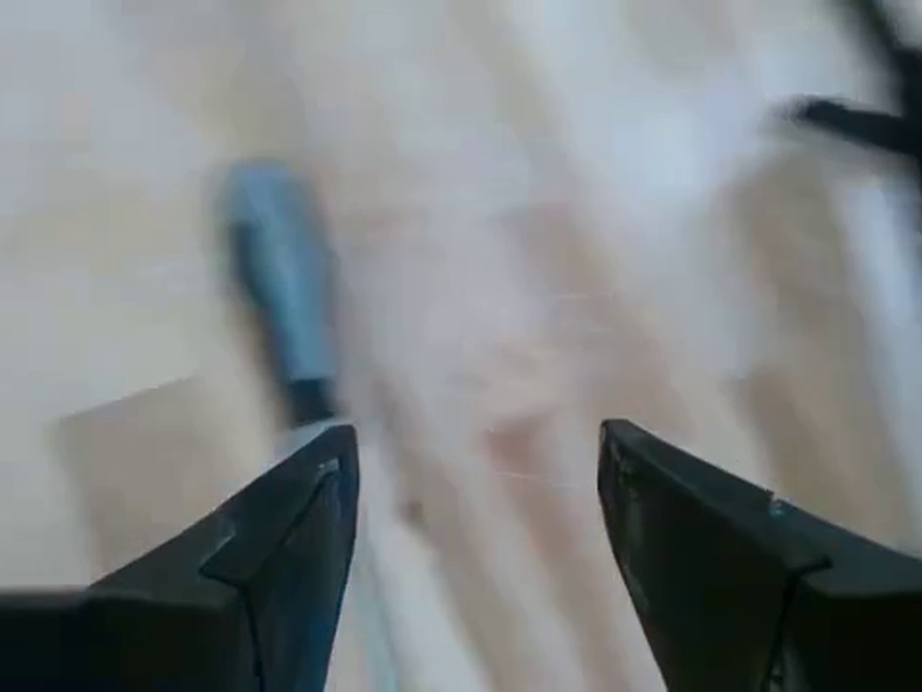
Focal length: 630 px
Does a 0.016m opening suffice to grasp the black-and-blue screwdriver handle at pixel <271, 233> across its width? No
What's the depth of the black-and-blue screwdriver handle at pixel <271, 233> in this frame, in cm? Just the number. 21.8
